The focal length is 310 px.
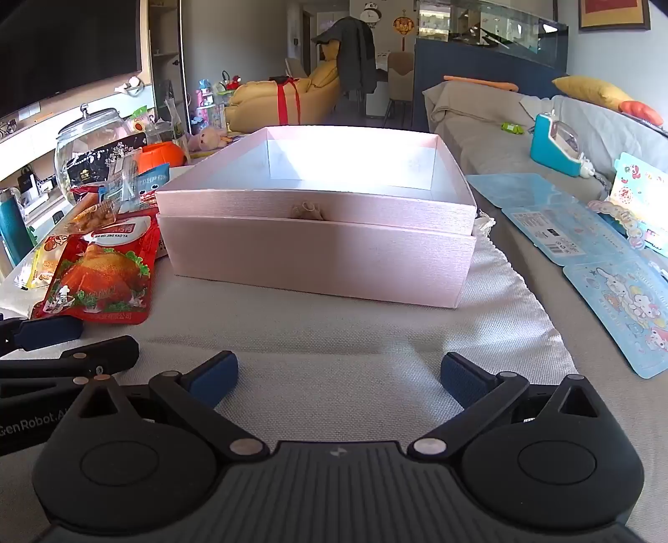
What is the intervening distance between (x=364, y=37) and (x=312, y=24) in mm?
4704

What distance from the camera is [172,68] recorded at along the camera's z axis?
2.011 m

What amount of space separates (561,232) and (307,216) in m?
0.497

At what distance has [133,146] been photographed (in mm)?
628

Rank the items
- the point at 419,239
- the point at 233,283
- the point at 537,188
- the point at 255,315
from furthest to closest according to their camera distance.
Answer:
the point at 537,188, the point at 233,283, the point at 255,315, the point at 419,239

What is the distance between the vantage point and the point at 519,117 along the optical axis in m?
1.268

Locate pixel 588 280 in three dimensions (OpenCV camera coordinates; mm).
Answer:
(348, -2, 333)

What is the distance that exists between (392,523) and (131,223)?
275 millimetres

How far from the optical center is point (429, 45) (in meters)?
1.341

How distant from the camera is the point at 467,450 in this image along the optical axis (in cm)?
5.2

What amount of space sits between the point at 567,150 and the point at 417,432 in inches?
38.86

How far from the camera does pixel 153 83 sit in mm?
1792

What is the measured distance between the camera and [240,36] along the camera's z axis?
9.807 ft

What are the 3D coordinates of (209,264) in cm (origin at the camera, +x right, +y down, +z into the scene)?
(-8.9, -1.2, 19.9)

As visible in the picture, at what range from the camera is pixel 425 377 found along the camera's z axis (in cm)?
14.8

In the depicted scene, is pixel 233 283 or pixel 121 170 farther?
pixel 121 170

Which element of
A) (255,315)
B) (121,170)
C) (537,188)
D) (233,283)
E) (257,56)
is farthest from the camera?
(257,56)

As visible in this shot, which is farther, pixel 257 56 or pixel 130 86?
pixel 257 56

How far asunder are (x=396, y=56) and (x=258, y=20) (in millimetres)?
2481

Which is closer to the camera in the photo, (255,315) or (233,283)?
(255,315)

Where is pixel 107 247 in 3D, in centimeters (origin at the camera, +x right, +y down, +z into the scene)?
(-18.0, -2.7, 19.1)

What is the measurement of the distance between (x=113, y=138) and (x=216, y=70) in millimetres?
3140

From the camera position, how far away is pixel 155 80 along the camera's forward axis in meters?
1.871
